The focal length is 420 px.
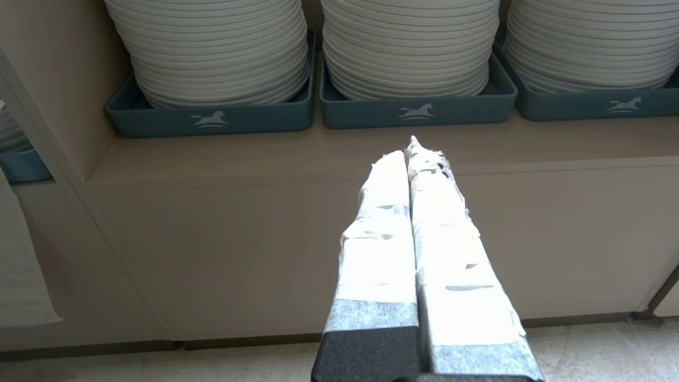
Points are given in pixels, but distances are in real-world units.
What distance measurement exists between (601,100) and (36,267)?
0.761 meters

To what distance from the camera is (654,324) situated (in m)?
0.735

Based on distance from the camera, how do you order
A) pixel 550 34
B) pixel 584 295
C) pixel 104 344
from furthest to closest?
1. pixel 104 344
2. pixel 584 295
3. pixel 550 34

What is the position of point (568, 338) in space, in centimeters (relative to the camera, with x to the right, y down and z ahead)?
(41.6, 26.9, 72.9)

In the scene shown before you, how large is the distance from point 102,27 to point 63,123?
0.150 meters

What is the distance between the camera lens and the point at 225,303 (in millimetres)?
665

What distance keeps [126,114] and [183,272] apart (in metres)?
0.227

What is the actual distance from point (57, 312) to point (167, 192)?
33.7cm

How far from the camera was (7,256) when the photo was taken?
1.796ft

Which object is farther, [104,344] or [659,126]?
[104,344]

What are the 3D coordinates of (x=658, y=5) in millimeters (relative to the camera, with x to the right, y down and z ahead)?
(361, -210, 440)

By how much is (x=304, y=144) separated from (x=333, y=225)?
109mm

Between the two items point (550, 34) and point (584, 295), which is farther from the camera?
point (584, 295)

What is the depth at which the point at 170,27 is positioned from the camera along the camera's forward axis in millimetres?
477

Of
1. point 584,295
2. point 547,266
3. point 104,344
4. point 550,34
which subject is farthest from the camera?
point 104,344

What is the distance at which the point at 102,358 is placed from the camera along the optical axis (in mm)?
782

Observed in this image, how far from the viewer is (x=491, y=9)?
48.2 cm

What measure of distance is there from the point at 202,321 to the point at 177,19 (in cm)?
46.3

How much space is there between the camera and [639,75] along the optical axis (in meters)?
0.496

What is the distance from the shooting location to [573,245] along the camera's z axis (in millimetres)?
581

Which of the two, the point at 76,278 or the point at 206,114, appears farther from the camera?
the point at 76,278

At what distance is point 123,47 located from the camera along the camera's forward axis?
588 mm

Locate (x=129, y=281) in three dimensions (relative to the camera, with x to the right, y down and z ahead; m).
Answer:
(-0.300, 0.131, 0.625)
